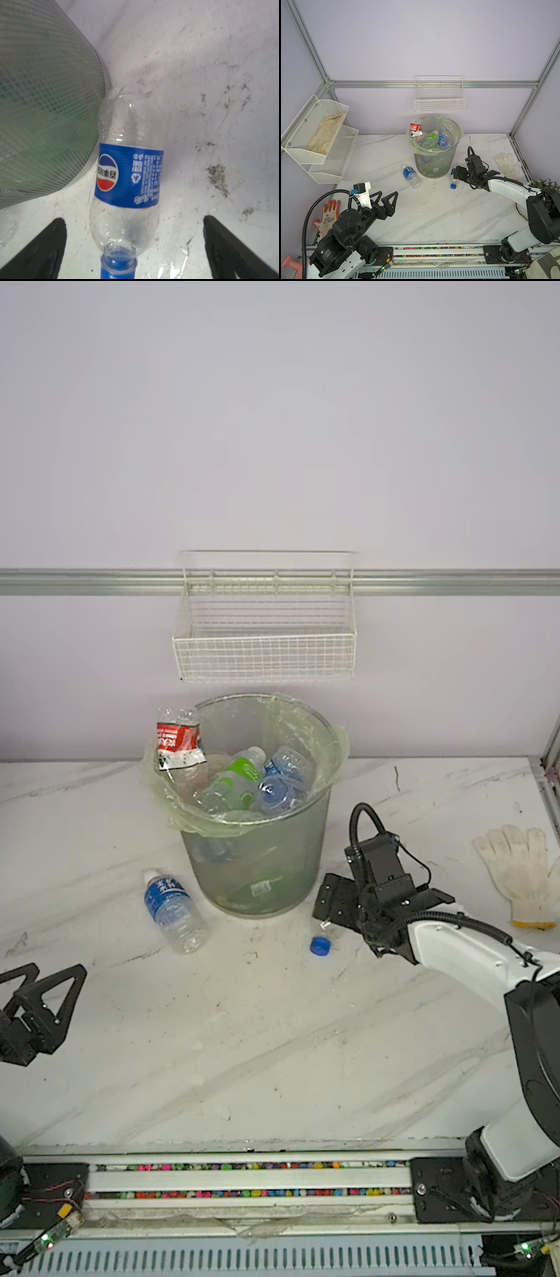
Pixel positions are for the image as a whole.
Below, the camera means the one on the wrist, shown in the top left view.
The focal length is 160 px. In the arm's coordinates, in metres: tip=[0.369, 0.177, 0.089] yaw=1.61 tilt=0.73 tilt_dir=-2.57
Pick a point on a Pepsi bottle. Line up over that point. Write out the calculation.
Pepsi bottle: at (128, 174)
Spot straight below the gripper: (143, 212)
Error right in the image ~ -0.008 m
Error up in the image ~ 0.027 m
Image right, in the arm's axes = (cos(yaw), sin(yaw)) = (cos(1.61), sin(1.61)) = (-0.039, 0.999)
Image up, in the arm's axes = (-sin(yaw), cos(yaw)) = (-0.999, -0.039)
Move = error right * image right + error up * image up = -0.008 * (-0.039, 0.999) + 0.027 * (-0.999, -0.039) = (-0.027, -0.009) m
Goal = tip + move = (0.369, 0.177) + (-0.027, -0.009) = (0.342, 0.168) m
Distance to move = sqrt((-0.027)**2 + (-0.009)**2) = 0.028 m
Lined up before moving (within 0.02 m)? 0.028 >= 0.02, so no
